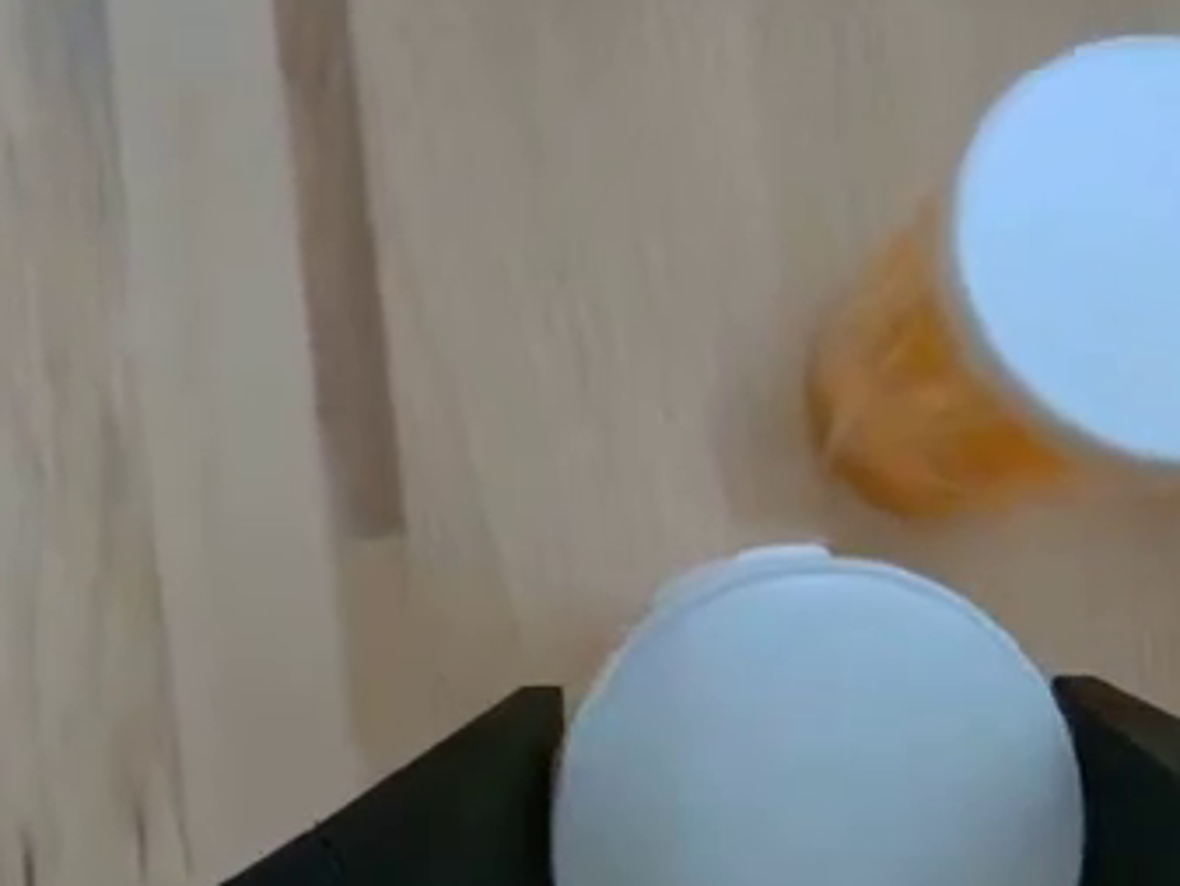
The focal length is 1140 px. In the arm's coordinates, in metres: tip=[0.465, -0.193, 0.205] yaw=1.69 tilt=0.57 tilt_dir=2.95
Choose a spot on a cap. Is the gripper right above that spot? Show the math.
Cap: pixel (817, 775)
Where the gripper would land: (806, 735)
Error right in the picture ≈ -0.005 m
Error up in the picture ≈ -0.003 m
Picture right, in the arm's axes = (cos(yaw), sin(yaw)) = (cos(1.69), sin(1.69)) = (-0.119, 0.993)
Picture up, in the arm's axes = (-sin(yaw), cos(yaw)) = (-0.993, -0.119)
Move = error right * picture right + error up * picture up = -0.005 * (-0.119, 0.993) + (-0.003) * (-0.993, -0.119) = (0.004, -0.005) m
Target = tip + move = (0.465, -0.193) + (0.004, -0.005) = (0.469, -0.198) m
Length of the move = sqrt(0.004^2 + (-0.005)^2) = 0.006 m
Lined up (within 0.02 m)? 0.006 < 0.02, so yes
